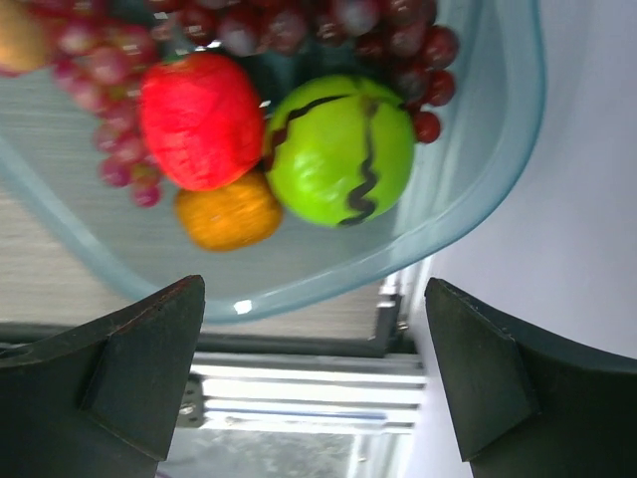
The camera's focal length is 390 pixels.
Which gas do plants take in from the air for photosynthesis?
Carbon dioxide
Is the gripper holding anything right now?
No, the gripper's fingers are open and there is nothing between them.
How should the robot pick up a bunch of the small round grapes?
It should grip the bunch gently, by the stem if it can reach it, so the grapes aren't crushed or pulled off.
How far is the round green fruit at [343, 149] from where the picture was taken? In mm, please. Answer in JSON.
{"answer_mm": 180}
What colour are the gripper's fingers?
The gripper's fingers are black.
